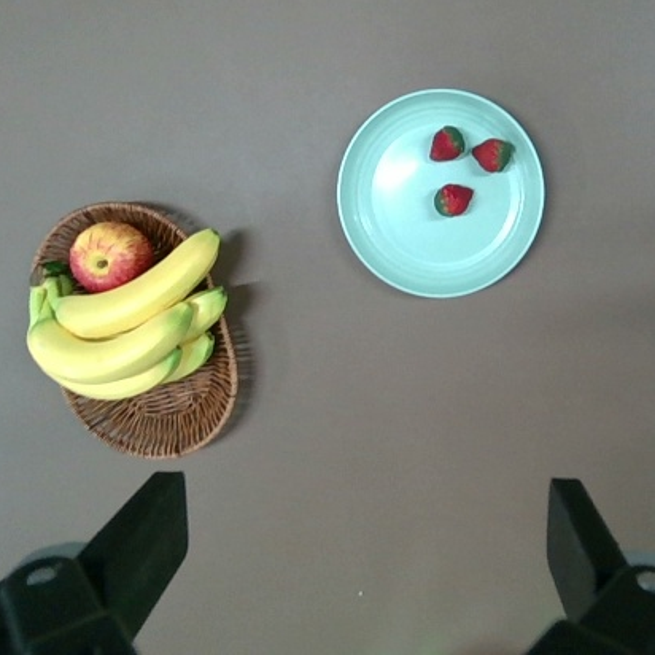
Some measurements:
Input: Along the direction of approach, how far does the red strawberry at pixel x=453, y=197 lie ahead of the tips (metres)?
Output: 0.433 m
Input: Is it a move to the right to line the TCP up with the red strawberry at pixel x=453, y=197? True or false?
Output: true
